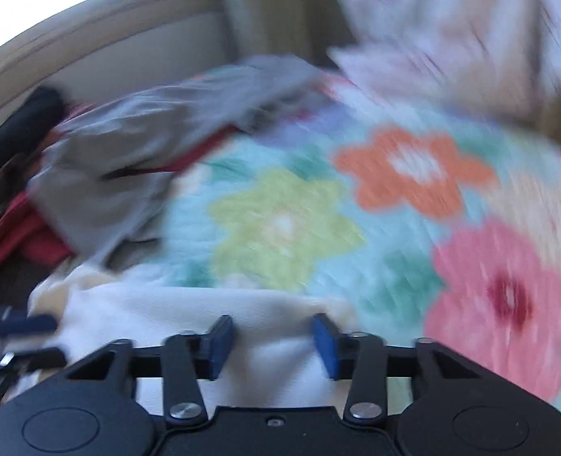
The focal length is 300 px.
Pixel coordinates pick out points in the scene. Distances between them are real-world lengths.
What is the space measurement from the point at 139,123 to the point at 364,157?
0.958 feet

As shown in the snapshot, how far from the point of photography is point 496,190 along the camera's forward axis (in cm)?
26.5

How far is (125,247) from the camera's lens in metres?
0.28

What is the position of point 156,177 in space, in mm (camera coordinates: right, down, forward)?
(-145, -62, 339)

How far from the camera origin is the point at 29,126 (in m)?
0.46

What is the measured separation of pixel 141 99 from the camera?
1.360 feet

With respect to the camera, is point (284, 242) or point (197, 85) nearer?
point (284, 242)

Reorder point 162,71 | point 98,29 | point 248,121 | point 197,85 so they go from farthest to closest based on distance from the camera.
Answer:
point 162,71, point 98,29, point 197,85, point 248,121

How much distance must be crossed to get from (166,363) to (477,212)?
11.23 inches

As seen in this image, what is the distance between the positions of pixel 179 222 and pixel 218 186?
0.199 ft

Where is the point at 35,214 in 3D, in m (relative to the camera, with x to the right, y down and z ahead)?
(-0.291, -0.024, 0.280)

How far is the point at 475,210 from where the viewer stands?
9.84 inches

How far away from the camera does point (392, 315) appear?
19.5cm

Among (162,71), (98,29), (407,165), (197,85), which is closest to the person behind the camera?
(407,165)

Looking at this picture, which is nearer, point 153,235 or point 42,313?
point 42,313

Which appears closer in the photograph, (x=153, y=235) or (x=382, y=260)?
(x=382, y=260)

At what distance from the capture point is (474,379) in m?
0.06

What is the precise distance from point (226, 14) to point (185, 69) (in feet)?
0.91

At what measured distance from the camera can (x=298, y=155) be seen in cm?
35.3

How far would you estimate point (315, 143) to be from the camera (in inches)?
14.39

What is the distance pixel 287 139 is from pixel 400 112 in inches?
7.00

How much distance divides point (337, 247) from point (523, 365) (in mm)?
178

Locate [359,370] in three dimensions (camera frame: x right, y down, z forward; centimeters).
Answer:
(2.1, 3.6, 7.1)
